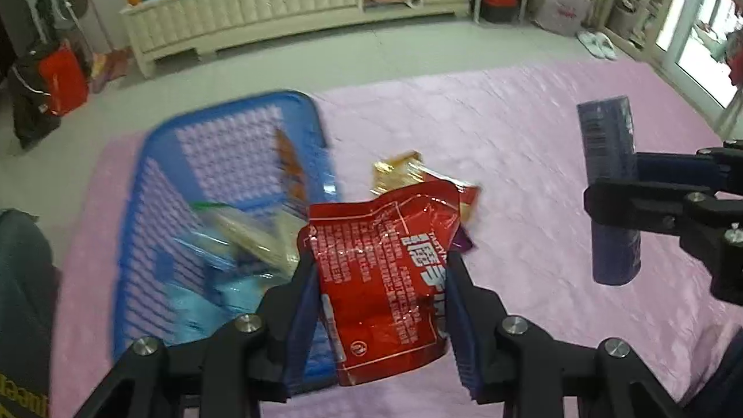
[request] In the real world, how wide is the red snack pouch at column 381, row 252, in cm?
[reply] 3.8 cm
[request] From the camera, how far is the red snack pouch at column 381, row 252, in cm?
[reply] 10.6 cm
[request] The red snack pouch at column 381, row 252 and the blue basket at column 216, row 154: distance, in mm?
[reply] 273 mm
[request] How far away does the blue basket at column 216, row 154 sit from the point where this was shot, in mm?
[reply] 324 mm
